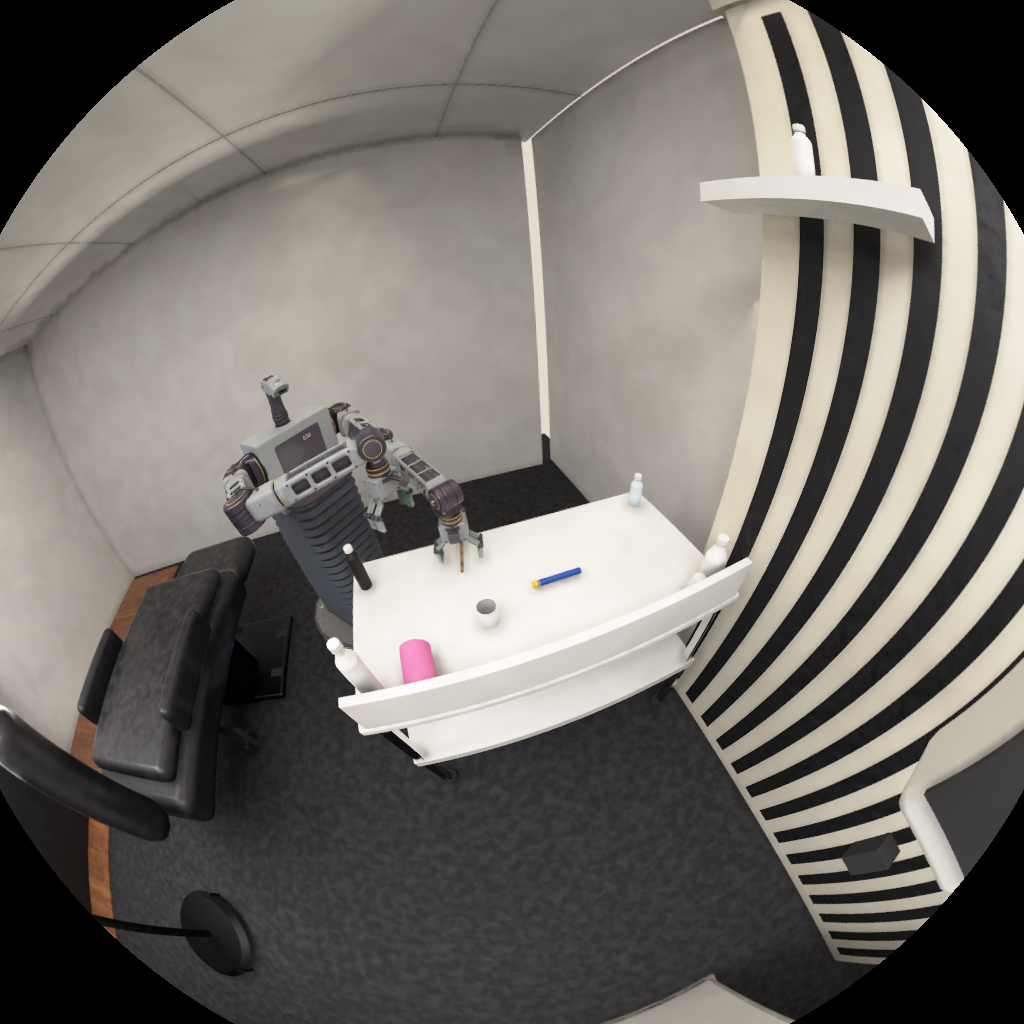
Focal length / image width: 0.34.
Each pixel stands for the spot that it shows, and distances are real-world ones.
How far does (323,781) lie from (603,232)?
313.8 cm

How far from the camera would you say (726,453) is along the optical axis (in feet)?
4.08

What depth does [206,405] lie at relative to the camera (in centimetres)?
190.1

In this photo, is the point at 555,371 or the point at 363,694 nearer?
the point at 363,694

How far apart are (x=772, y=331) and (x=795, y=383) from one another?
0.466ft

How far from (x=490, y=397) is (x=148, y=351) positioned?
9.617 ft

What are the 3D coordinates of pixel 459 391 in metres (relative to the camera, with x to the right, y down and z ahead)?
(-0.409, -0.938, 2.604)

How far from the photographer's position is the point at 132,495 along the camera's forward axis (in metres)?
1.90

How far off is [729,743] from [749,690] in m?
0.35

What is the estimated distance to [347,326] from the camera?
6.696 ft

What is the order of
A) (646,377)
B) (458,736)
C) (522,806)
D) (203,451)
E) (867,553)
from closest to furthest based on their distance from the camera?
(867,553)
(458,736)
(522,806)
(646,377)
(203,451)

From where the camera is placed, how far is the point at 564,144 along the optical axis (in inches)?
51.74

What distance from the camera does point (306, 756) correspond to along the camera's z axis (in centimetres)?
122.9

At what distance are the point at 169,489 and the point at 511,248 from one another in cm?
350.9

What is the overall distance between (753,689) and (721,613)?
315 millimetres

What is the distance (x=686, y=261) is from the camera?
1.06m

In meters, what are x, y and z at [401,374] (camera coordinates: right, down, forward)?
(-0.819, -1.019, 2.380)

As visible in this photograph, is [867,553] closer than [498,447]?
Yes

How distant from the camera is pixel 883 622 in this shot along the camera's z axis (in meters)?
0.45

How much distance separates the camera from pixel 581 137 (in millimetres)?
1160

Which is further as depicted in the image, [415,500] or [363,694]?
[415,500]

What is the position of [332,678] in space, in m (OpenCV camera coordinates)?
(-0.988, 0.917, 1.609)

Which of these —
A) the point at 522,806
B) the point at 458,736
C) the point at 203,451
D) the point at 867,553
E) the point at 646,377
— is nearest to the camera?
the point at 867,553
